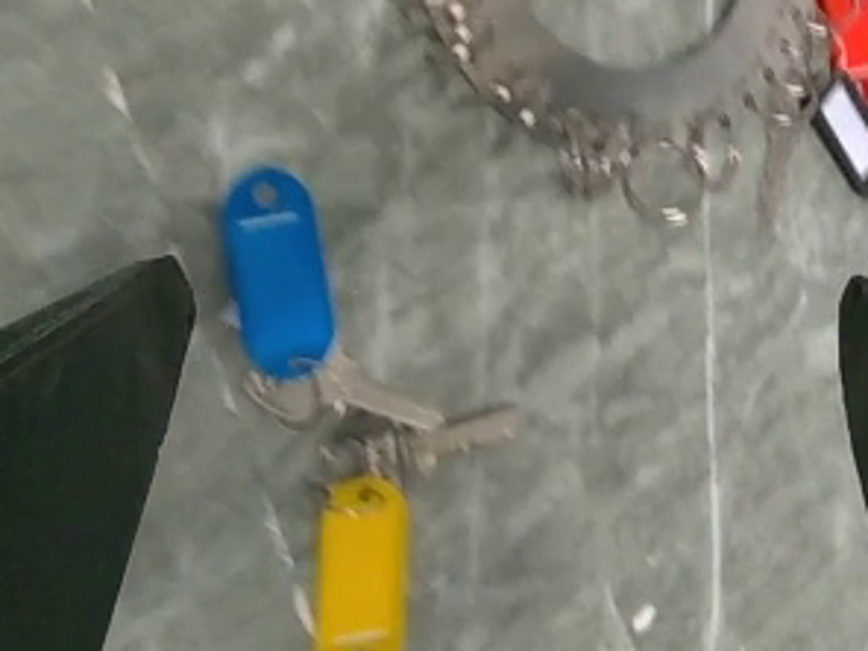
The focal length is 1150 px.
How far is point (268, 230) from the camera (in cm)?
26.5
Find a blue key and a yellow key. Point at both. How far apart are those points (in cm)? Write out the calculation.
Blue key: pixel (274, 236), depth ≈ 26.5 cm
Yellow key: pixel (365, 517), depth ≈ 26.9 cm
Difference in the image plane ≈ 6.9 cm
Depth difference = 26.9 - 26.5 = 0.4 cm
Total distance = sqrt(difference in the image plane^2 + depth difference^2) = sqrt(6.9^2 + 0.4^2) = 6.9 cm
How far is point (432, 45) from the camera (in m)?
0.297
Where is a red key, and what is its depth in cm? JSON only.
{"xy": [846, 1], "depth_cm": 37.4}
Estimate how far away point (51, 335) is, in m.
0.113
